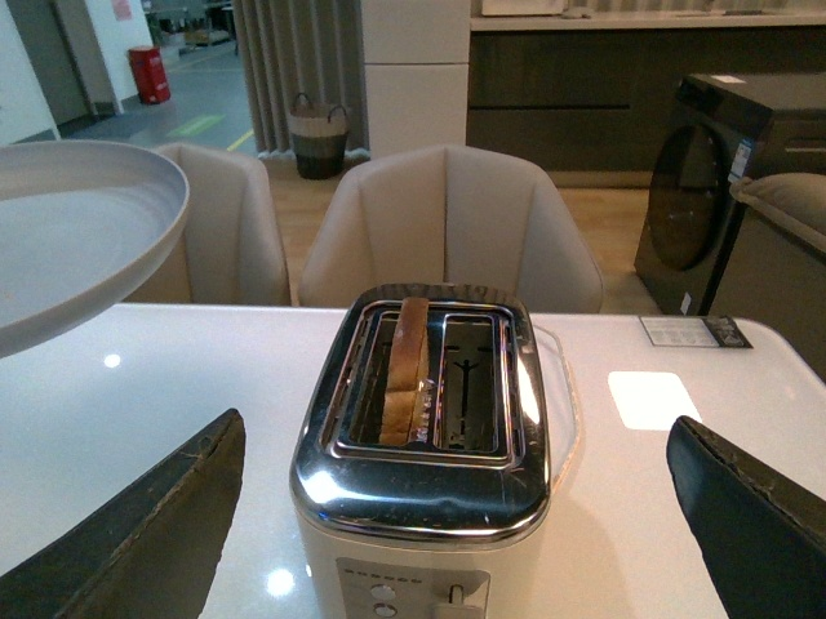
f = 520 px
<question>fingertips to the toaster at (413,517), forward component along the gripper's axis only (cm)?</question>
<answer>11 centimeters from the fingertips.</answer>
<question>Need the vertical delta between the gripper's pointing axis and the toaster at (413,517) in gripper coordinates. Use cm.</question>
<answer>Approximately 16 centimeters down.</answer>
